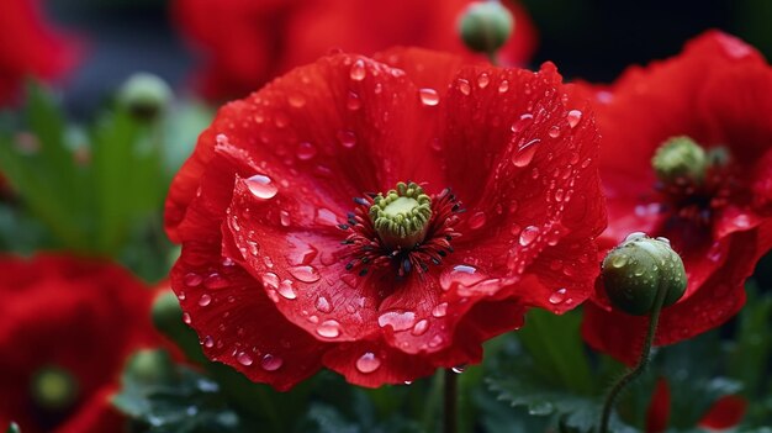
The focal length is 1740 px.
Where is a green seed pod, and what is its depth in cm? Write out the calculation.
Pixel: (643, 274)
Endpoints: (603, 283), (682, 265)
Span in the image = sqrt((682 - 603)**2 + (283 - 265)**2) = 81 px
Physical span ~ 1.4 cm
Depth = focal length * physical span / span in the image = 1740 * 1.4 / 81 = 30.1 cm
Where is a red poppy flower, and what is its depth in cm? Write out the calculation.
Pixel: (406, 263)
Endpoints: (173, 270), (591, 163)
Span in the image = sqrt((591 - 173)**2 + (270 - 163)**2) = 431 px
Physical span ~ 7.9 cm
Depth = focal length * physical span / span in the image = 1740 * 7.9 / 431 = 31.9 cm
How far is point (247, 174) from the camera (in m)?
0.32
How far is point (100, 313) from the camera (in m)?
0.43
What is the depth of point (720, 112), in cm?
35.3
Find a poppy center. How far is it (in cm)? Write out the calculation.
Pixel: (401, 230)
Endpoints: (344, 243), (463, 210)
Span in the image = sqrt((463 - 344)**2 + (243 - 210)**2) = 123 px
Physical span ~ 2.4 cm
Depth = focal length * physical span / span in the image = 1740 * 2.4 / 123 = 34.0 cm
